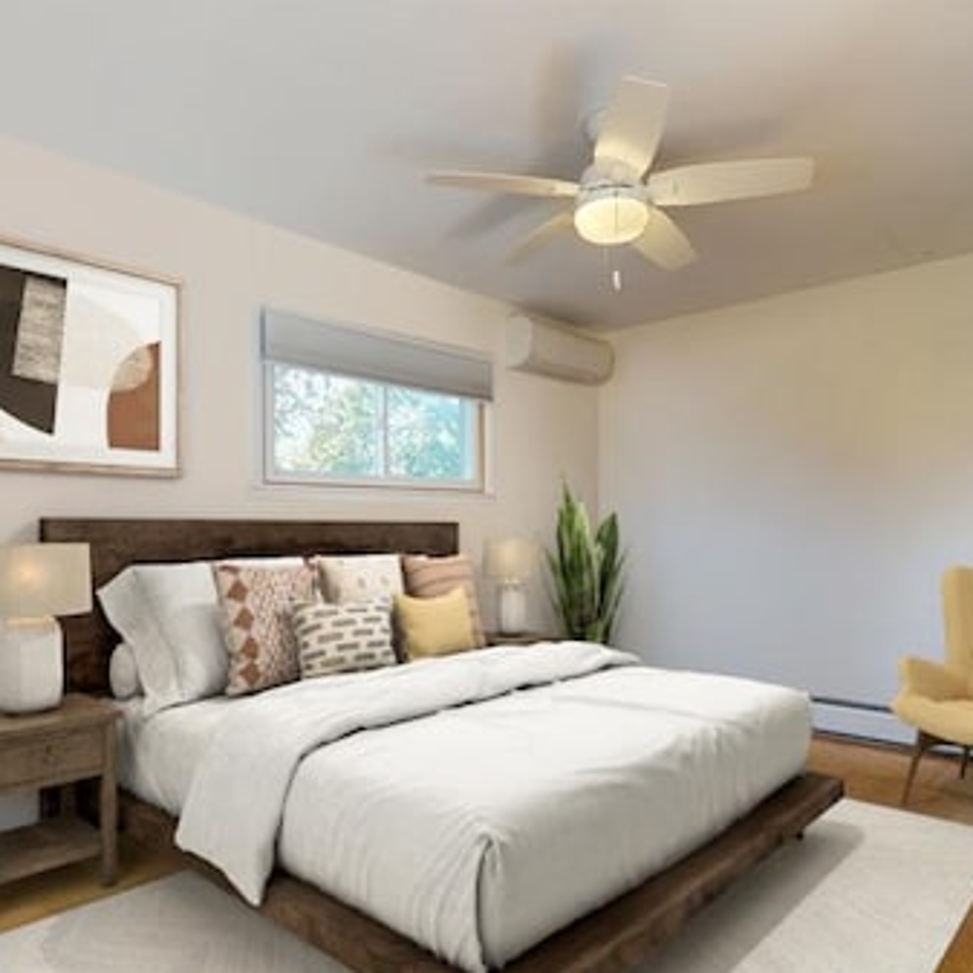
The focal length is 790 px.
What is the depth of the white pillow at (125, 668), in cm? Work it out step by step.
Opposite edges: (116, 644), (128, 699)
True size ≈ 21.3 cm
Size in the image = √((128 − 116)² + (699 − 644)²) = 56 px
Depth = focal length × true size ÷ size in the image = 790 × 21.3 ÷ 56 = 300.5 cm
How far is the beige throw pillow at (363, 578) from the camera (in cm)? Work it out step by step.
Opposite edges: (319, 580), (402, 576)
True size ≈ 36.6 cm
Size in the image = √((402 − 319)² + (580 − 576)²) = 83 px
Depth = focal length × true size ÷ size in the image = 790 × 36.6 ÷ 83 = 348.4 cm
